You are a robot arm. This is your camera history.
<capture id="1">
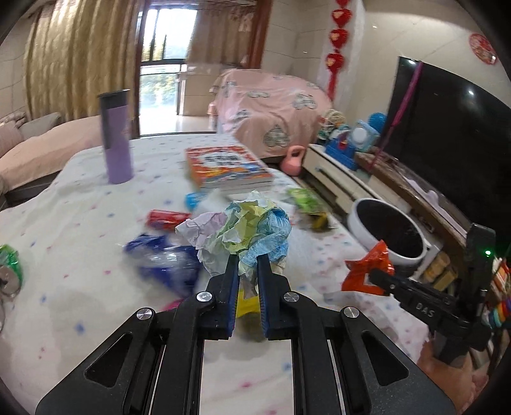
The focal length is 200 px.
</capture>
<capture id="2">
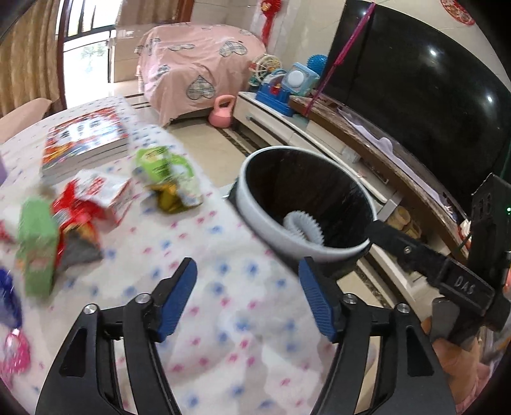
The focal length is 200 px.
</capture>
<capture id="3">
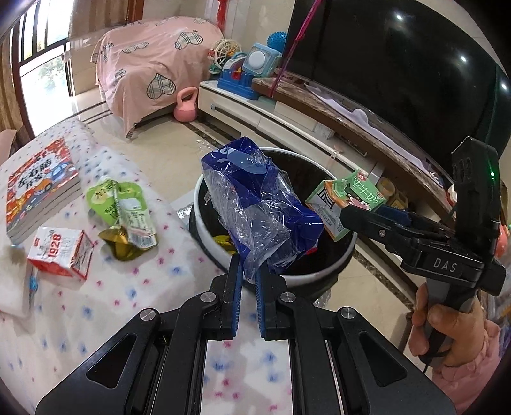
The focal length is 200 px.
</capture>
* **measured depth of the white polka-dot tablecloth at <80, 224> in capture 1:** 24.7 cm.
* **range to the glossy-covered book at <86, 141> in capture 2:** 22.2 cm.
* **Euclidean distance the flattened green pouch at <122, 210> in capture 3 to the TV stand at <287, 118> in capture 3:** 87.8 cm.
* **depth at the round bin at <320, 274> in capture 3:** 16.8 cm.
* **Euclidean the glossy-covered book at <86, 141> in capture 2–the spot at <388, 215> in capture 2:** 100.0 cm.
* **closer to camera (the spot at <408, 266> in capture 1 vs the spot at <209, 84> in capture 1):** The spot at <408, 266> in capture 1.
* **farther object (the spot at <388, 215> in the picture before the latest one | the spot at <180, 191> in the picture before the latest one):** The spot at <388, 215> in the picture before the latest one.
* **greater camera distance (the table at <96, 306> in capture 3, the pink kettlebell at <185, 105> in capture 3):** The pink kettlebell.
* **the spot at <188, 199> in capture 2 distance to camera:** 20.8 cm.
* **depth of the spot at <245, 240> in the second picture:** 20.0 cm.
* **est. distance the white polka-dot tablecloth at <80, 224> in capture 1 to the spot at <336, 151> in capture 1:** 140.2 cm.
